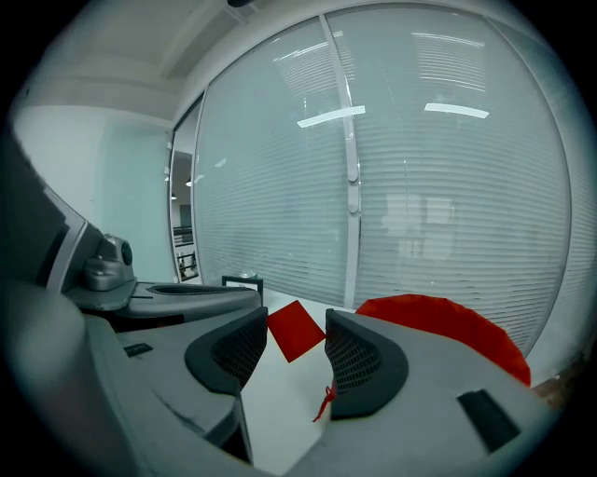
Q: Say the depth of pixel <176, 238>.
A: Estimated at 166.4 centimeters.
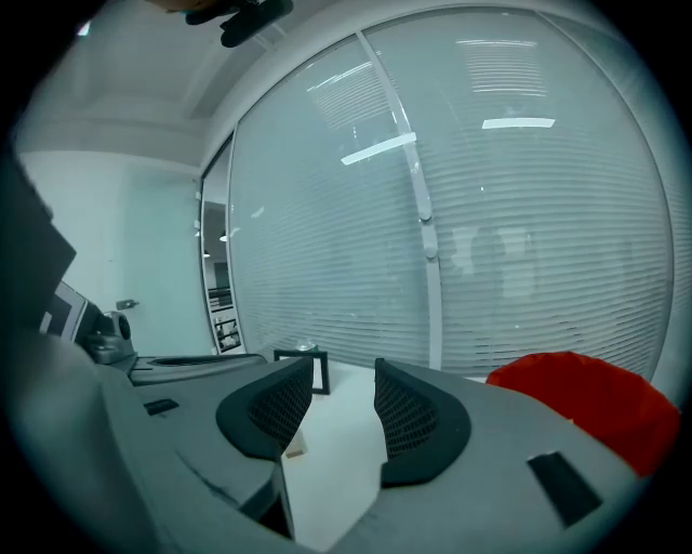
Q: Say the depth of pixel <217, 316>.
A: Estimated at 171.1 centimeters.
